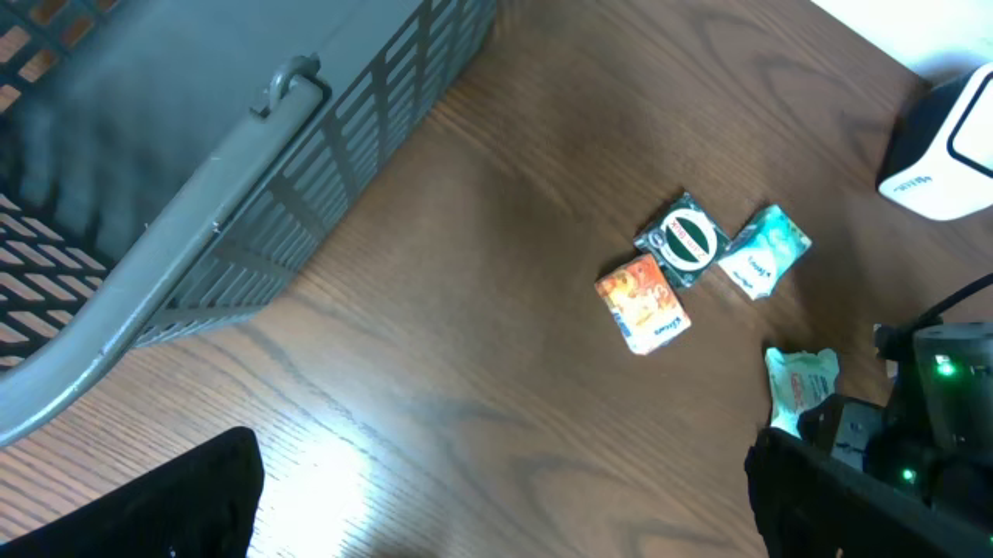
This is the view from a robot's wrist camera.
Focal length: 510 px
### From this photo, how wide is the package at (636, 293)?
(1) 9.3cm
(2) 16.0cm
(3) 5.4cm
(3) 5.4cm

### Between the package at (636, 293) and the basket, which is further from where the shot was taken?
(1) the basket
(2) the package
(2) the package

### how wide the packet at (770, 245) is?
(1) 10.7cm
(2) 2.4cm
(3) 5.0cm
(3) 5.0cm

### Measure the packet at (770, 245) for me, longest side.
(1) 7.6cm
(2) 3.3cm
(3) 2.2cm
(4) 5.0cm
(1) 7.6cm

### Need depth of the packet at (770, 245) from the camera.
(1) 21.1cm
(2) 45.1cm
(2) 45.1cm

